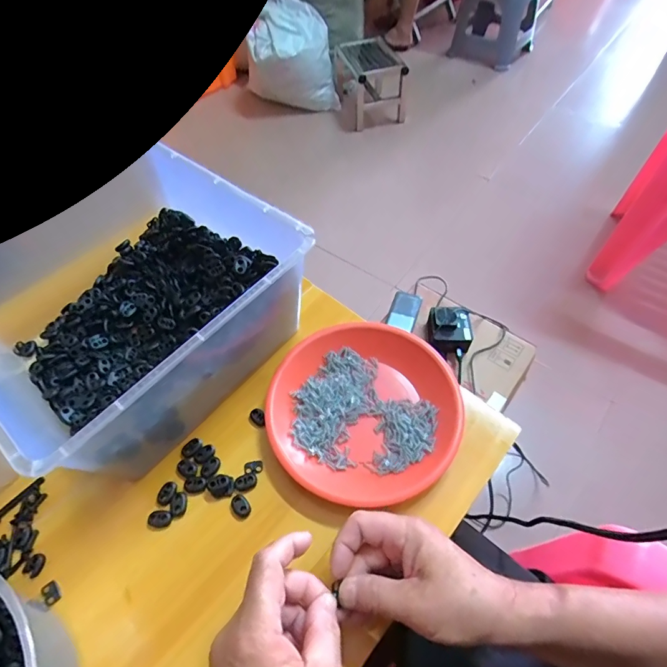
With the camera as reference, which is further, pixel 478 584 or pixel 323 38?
pixel 323 38

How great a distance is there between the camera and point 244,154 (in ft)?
7.391

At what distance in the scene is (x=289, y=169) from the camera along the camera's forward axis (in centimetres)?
225.6

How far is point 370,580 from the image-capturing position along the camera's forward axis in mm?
304

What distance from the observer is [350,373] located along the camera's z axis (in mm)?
458

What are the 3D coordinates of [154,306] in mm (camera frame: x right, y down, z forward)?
(-218, -33, 504)

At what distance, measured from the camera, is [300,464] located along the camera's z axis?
1.305 feet

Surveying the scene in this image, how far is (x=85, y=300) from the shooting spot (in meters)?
0.516

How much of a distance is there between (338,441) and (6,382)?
333 millimetres

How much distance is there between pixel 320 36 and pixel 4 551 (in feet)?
6.269

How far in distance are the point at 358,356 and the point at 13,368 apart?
0.383 metres

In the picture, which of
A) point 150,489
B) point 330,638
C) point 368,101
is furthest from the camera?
point 368,101

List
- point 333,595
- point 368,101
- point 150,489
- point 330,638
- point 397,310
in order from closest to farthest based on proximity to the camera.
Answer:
point 330,638, point 333,595, point 150,489, point 397,310, point 368,101

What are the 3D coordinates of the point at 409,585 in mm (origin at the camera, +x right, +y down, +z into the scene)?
(53, 176, 289)

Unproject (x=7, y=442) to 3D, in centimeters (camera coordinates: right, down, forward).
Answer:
(-23.1, 7.7, 29.3)

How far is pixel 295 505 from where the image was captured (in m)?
0.393

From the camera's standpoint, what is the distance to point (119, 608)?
35.4 cm

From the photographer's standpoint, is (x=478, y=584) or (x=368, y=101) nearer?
(x=478, y=584)

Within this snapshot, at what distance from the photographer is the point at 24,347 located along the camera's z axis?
1.664ft

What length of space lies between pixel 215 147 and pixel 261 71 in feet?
2.292

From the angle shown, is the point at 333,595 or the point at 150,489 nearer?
the point at 333,595

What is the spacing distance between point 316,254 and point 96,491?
35.75 inches

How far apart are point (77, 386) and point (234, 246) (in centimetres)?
23.2
